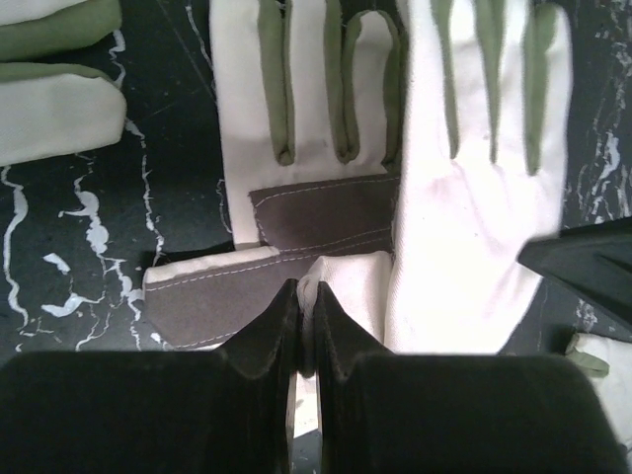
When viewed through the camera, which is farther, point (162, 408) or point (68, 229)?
point (68, 229)

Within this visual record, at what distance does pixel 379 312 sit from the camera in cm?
18.0

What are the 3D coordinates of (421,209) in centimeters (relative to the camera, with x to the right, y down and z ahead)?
(5.2, -1.4, 18.0)

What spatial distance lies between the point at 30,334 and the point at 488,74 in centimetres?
24.8

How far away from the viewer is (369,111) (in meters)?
0.215

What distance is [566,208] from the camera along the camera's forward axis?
33.9cm

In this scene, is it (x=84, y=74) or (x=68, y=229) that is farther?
(x=68, y=229)

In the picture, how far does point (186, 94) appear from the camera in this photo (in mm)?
181

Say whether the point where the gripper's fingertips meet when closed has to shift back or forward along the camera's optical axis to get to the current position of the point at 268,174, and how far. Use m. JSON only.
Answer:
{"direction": "forward", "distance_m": 0.051}

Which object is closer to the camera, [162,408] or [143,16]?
[162,408]

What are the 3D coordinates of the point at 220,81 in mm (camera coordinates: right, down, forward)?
(-42, -75, 183)

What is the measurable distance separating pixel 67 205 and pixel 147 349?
0.079 meters

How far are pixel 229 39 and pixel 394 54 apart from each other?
92 millimetres

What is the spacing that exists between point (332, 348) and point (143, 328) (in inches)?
5.65

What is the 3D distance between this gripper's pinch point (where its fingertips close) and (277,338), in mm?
61

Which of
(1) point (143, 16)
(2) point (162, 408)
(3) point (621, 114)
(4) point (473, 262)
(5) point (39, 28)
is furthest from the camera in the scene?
(3) point (621, 114)

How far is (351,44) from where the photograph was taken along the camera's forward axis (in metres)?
0.203

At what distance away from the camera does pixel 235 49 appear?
0.183m

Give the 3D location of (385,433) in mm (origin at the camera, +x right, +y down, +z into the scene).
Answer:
(6, 15, 30)

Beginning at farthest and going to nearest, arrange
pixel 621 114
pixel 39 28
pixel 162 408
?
pixel 621 114
pixel 39 28
pixel 162 408

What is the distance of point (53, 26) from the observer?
0.144 metres

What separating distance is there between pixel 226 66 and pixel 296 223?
84mm

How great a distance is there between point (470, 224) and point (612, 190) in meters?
0.272

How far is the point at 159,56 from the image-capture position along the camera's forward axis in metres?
0.173

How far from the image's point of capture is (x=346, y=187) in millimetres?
216

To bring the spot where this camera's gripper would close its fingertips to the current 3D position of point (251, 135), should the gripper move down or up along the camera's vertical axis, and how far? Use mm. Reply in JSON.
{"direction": "up", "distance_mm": 71}

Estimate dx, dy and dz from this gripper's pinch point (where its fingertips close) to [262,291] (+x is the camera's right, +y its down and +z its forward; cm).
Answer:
(-2.4, 0.9, 5.8)
